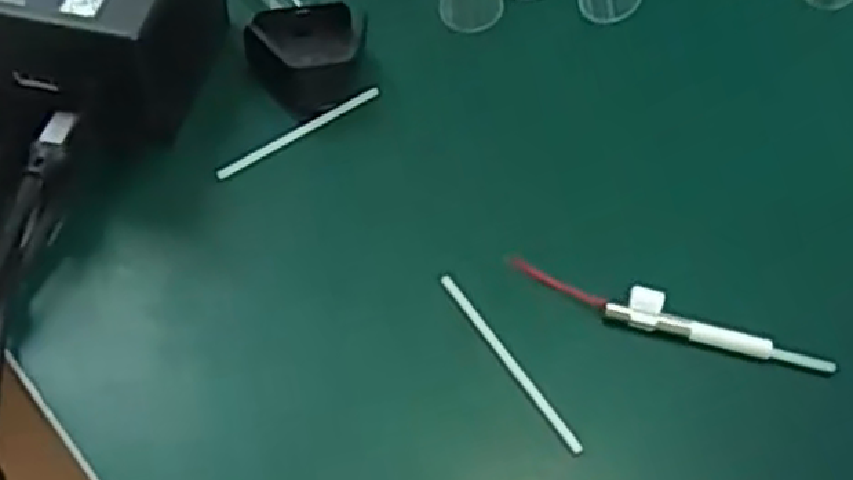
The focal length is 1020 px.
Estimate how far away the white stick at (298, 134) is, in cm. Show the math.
Endpoints: (216, 178), (379, 89)
Real size ≈ 5.8 cm
Size in the image = √((379 − 216)² + (178 − 89)²) = 186 px
Distance = focal length × real size ÷ size in the image = 1020 × 5.8 ÷ 186 = 31.8 cm
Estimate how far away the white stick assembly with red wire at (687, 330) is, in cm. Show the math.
Endpoints: (523, 274), (835, 365)
Real size ≈ 8.8 cm
Size in the image = √((835 − 523)² + (365 − 274)²) = 325 px
Distance = focal length × real size ÷ size in the image = 1020 × 8.8 ÷ 325 = 27.6 cm
